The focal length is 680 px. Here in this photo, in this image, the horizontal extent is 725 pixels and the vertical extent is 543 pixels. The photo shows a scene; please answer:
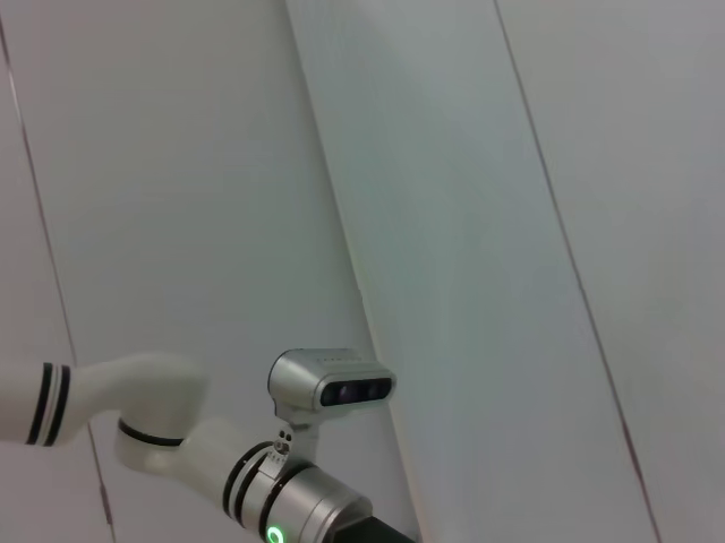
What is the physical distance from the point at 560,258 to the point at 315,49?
1.488ft

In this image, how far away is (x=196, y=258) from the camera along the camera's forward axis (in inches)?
35.75

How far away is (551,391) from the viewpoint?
722mm

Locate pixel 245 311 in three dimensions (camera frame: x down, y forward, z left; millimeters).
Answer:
(52, 926, 169)

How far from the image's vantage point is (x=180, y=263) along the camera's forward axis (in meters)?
0.900

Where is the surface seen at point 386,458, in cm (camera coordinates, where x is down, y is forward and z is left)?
(26.5, 97.8, -2.4)

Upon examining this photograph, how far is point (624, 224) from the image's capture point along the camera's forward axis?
0.622 meters

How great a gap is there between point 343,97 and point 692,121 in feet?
1.541

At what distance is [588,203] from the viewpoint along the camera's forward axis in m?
0.652

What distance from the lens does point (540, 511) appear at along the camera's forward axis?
2.483 feet

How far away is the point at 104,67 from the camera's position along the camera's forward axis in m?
0.880

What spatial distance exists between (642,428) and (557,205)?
225 mm

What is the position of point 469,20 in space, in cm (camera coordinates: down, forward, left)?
(-26.8, 73.2, -10.5)

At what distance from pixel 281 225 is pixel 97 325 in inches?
10.37

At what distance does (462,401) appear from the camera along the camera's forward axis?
2.703 feet

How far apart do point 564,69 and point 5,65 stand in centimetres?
65.6

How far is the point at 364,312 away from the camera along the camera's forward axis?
0.908 m

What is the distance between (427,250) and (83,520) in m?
0.516
